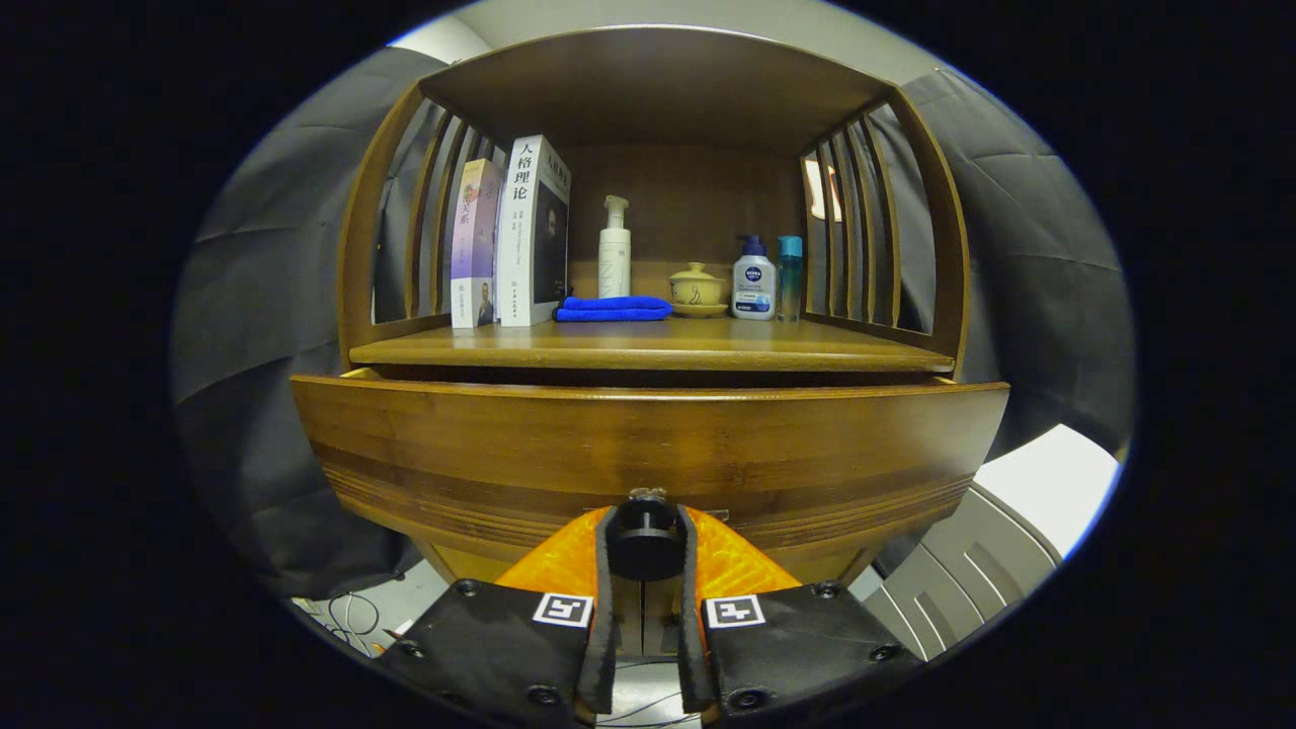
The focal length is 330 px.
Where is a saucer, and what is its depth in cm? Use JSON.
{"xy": [691, 310], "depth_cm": 42.7}
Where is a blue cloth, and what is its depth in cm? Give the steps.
Pixel: (623, 307)
Endpoints: (558, 309), (671, 309)
Size in the image = 671 - 558 = 113 px
Real size ≈ 13.5 cm
Distance from the camera = focal length · real size / size in the image = 330 · 13.5 / 113 = 39.4 cm
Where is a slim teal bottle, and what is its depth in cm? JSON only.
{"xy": [790, 241], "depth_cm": 39.9}
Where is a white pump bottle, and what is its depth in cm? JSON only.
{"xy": [614, 236], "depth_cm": 41.2}
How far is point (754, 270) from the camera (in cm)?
42.9
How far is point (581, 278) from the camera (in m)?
0.521
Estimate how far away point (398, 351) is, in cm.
20.9
